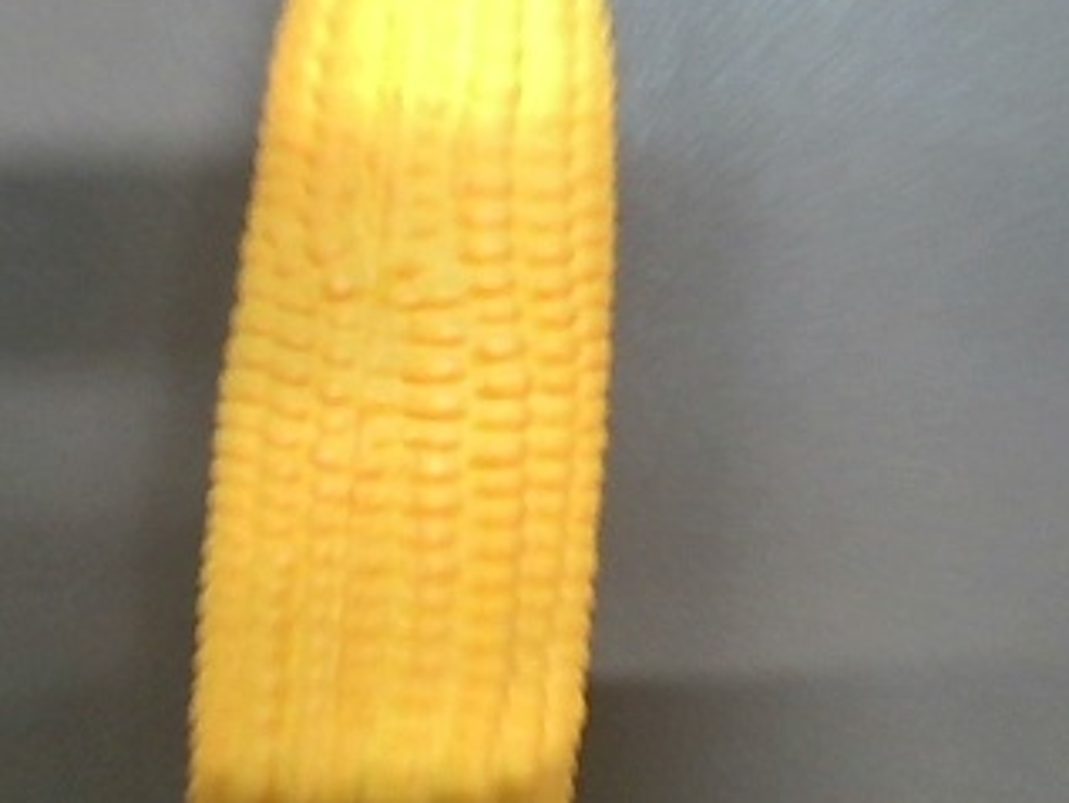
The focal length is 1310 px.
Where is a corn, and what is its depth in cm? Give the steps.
Location: (398, 569)
Edge pixels: (219, 395), (604, 423)
Size in pixels = sqrt((604 - 219)^2 + (423 - 395)^2) = 386 px
Actual size ≈ 4.7 cm
Distance from the camera = focal length * actual size / size in pixels = 1310 * 4.7 / 386 = 16.0 cm
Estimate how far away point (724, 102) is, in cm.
17.6
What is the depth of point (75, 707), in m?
0.193
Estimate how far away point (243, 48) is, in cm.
17.3
